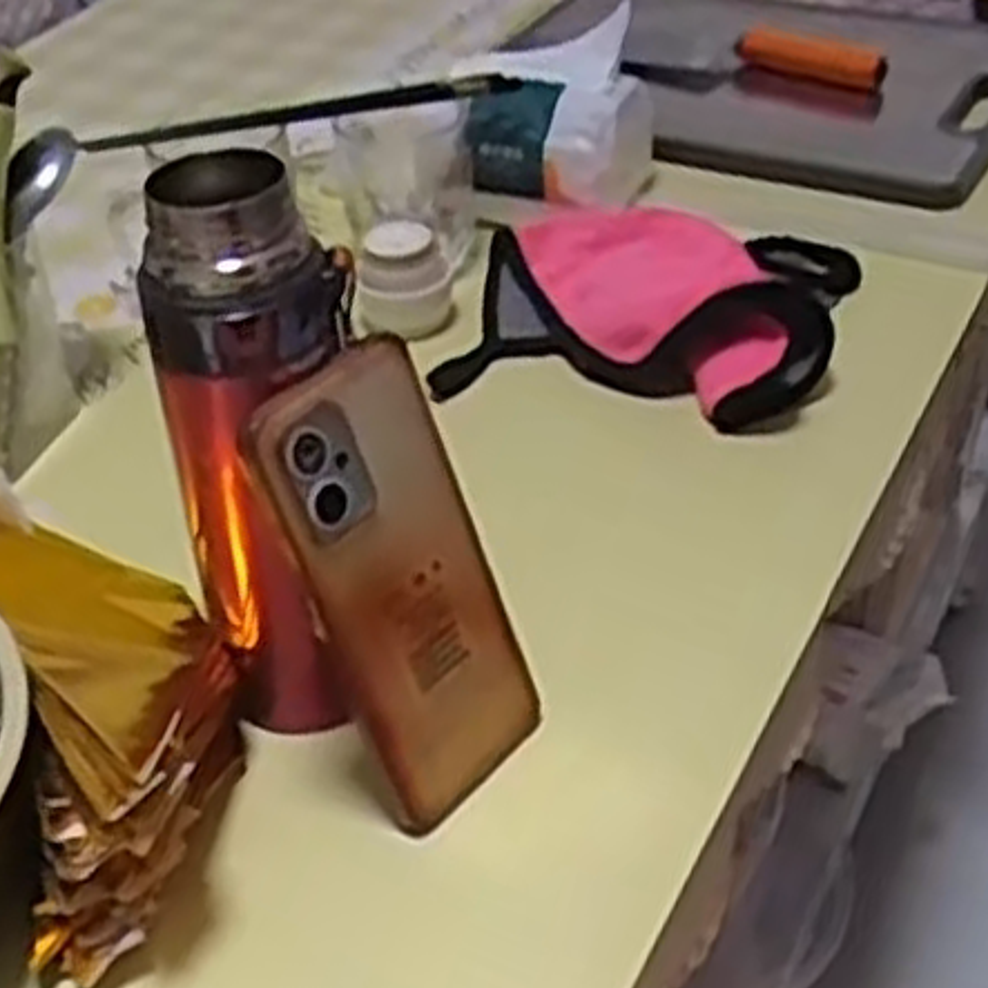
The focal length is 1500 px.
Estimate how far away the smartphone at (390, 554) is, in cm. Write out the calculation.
Edges: (314, 372), (480, 786)
Real size parallel to the image plane ≈ 15.3 cm
Size in the image = √((480 - 314)² + (786 - 372)²) = 446 px
Distance from the camera = focal length × real size / size in the image = 1500 × 15.3 / 446 = 51.5 cm
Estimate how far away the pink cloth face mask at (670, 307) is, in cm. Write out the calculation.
Edges: (431, 396), (858, 263)
Real size parallel to the image plane ≈ 22.6 cm
Size in the image = √((858 - 431)² + (396 - 263)²) = 447 px
Distance from the camera = focal length × real size / size in the image = 1500 × 22.6 / 447 = 75.8 cm
